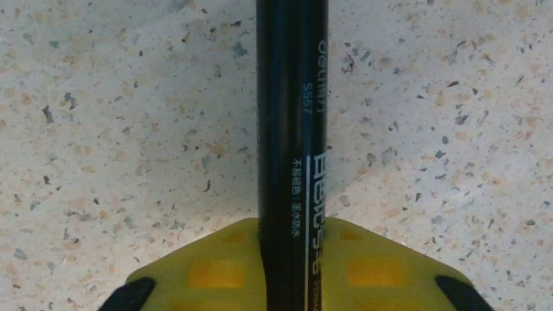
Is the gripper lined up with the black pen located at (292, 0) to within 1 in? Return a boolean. False
